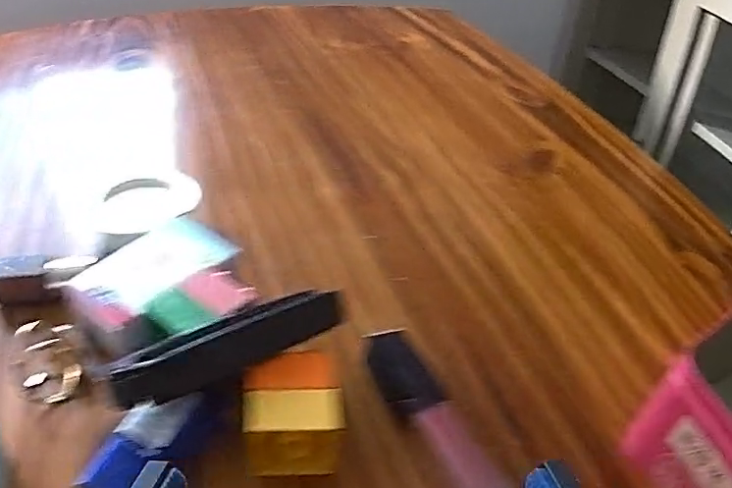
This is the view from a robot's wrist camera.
Ignore everything else; how wide is the block @ (292, 430)? Tell me briefly.
Answer: To grasp the block @ (292, 430), the gripper must open about 3.6 centimetres.
